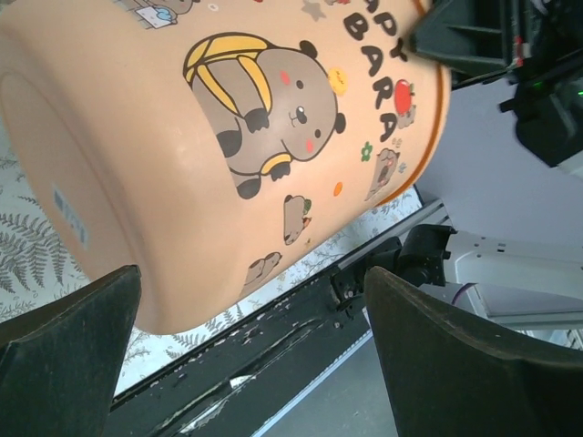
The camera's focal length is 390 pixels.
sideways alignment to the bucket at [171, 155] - 3.3 centimetres to the left.
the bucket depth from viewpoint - 15.5 centimetres.
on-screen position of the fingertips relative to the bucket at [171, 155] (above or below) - Below.
